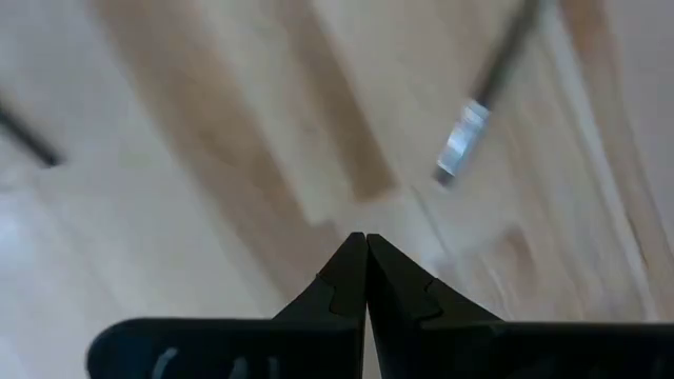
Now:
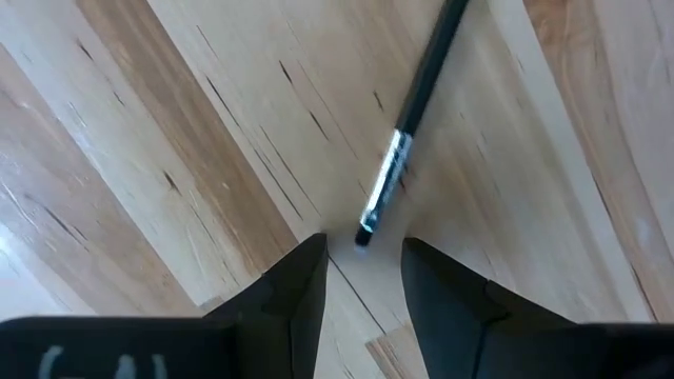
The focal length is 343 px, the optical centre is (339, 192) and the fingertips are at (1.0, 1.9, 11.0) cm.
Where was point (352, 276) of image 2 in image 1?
[432, 210]
